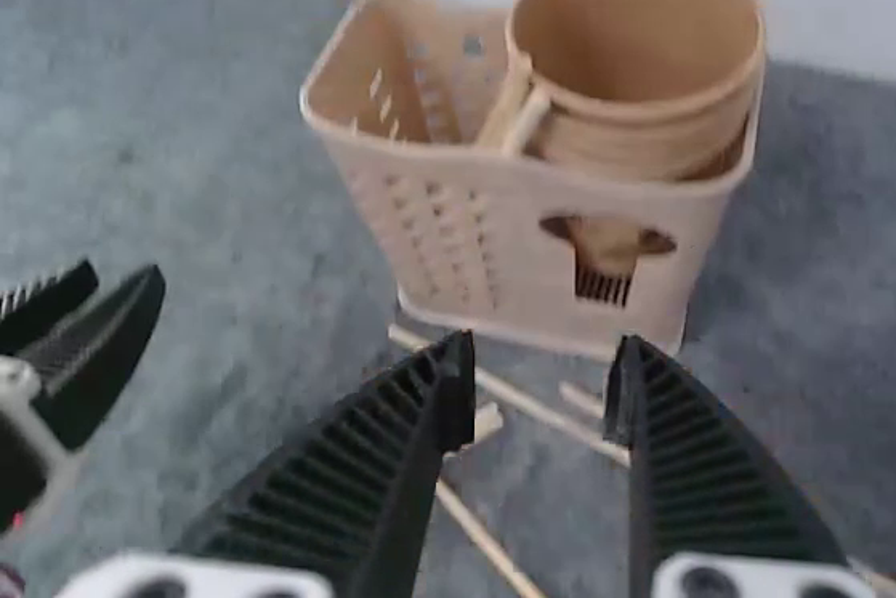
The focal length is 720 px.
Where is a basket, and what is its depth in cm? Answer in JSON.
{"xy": [468, 222], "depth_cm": 27.4}
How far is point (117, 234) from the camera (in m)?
0.429
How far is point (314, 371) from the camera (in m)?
0.368
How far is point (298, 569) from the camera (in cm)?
7.8
